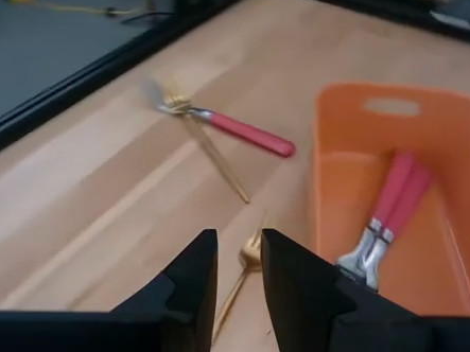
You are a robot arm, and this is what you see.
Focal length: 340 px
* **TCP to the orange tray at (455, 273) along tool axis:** 12.3 centimeters
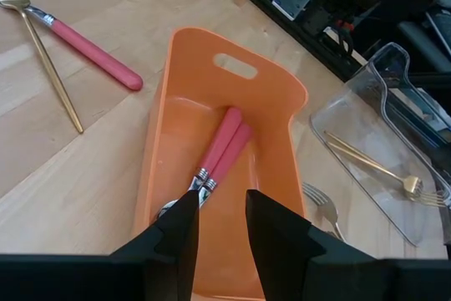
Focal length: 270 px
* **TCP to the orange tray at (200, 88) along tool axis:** 18.5 centimeters
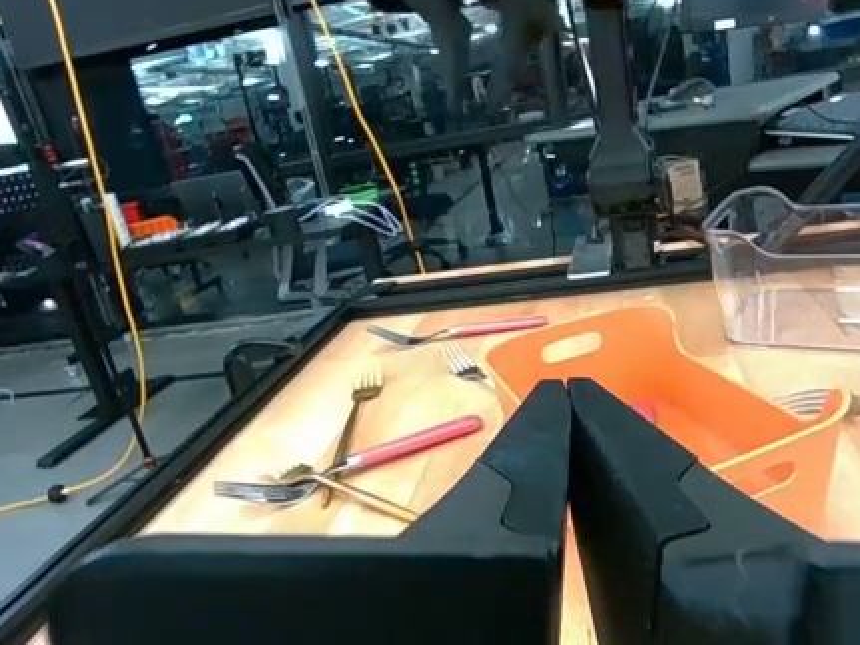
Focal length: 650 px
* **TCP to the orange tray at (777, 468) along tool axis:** 14.4 centimeters
